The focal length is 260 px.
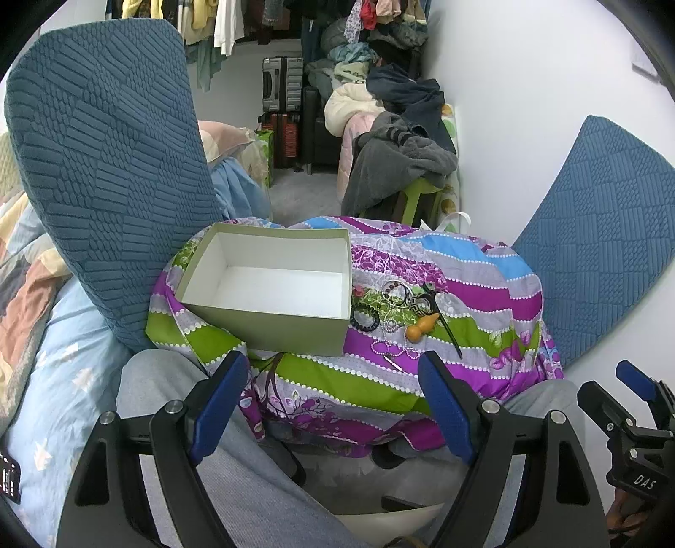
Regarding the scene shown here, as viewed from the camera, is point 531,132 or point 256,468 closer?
point 256,468

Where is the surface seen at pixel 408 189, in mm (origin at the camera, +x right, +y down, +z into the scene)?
(269, -328, 848)

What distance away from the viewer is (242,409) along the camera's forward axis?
299 millimetres

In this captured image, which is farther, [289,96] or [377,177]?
[289,96]

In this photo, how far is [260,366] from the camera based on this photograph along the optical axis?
14.39 inches

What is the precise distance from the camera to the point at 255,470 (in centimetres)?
19.0

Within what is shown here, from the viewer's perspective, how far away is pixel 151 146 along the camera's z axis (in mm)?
265

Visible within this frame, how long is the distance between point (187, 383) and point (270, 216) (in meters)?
0.699

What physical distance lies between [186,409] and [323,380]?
12.15 inches

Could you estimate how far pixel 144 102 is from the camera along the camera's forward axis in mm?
225

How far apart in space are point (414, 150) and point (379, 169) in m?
0.153

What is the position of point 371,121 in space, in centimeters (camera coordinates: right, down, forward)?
(17.3, -71.8, 98.8)

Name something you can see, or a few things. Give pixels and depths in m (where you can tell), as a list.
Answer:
- clothes-piled green stool (405, 168): 0.781 m
- empty olive-green box (270, 323): 0.325 m
- black coiled band (363, 320)

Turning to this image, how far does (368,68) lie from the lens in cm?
114.4

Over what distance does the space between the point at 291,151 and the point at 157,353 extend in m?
1.716

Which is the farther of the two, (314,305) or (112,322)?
(314,305)

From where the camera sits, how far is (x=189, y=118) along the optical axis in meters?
0.341

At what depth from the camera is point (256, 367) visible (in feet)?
1.193
